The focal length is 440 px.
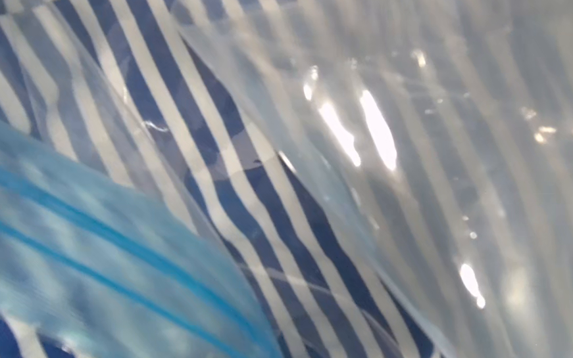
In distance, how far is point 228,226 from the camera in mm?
137

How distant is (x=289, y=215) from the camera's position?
135 millimetres

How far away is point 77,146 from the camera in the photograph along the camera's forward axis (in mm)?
130

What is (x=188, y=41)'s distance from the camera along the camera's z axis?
0.457 feet

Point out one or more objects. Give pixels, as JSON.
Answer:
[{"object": "film", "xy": [511, 206]}]

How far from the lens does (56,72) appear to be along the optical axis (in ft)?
0.44

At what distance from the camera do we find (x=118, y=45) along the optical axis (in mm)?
138

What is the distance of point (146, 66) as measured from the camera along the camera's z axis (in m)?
0.14

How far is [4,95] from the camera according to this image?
5.15 inches
